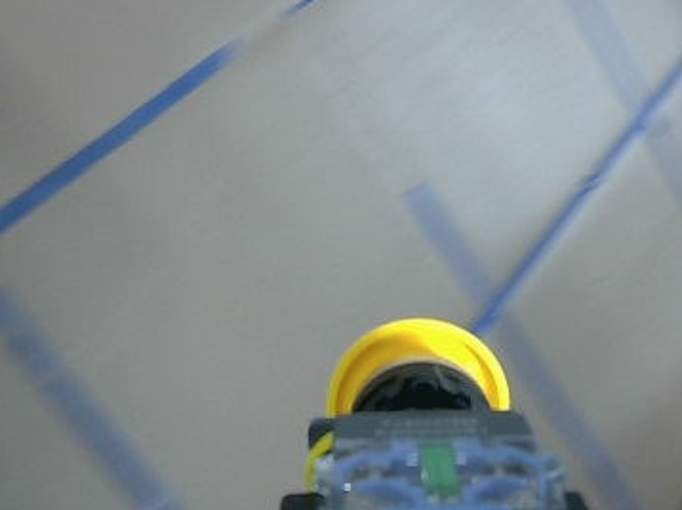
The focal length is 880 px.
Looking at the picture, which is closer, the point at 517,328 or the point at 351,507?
the point at 351,507

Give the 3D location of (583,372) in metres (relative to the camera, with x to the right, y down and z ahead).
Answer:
(0.177, 0.085, 0.642)

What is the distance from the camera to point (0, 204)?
0.42m

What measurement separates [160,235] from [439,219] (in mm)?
197

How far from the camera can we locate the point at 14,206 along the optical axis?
1.401 ft

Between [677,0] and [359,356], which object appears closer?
[359,356]

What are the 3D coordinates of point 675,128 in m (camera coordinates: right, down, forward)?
(0.290, -0.110, 0.757)

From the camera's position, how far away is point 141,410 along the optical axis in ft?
1.47

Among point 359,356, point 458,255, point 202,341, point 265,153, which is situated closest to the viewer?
point 359,356

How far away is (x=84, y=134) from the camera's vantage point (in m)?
0.45

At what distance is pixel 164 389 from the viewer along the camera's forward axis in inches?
17.96

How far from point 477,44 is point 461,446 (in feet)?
1.75

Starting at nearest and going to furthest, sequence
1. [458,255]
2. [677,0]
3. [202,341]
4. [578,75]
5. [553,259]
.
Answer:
[202,341] → [458,255] → [553,259] → [578,75] → [677,0]

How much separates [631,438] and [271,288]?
1.062 ft

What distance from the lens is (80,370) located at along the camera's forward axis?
0.43m

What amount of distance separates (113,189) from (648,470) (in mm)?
452

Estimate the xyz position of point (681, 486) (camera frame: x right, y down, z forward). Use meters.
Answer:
(0.264, 0.180, 0.685)

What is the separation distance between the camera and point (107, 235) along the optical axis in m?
0.45

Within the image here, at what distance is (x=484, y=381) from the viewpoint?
18.0 centimetres

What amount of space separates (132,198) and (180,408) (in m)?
0.11

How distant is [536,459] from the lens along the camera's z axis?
0.425 ft

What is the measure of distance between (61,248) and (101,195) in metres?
0.04
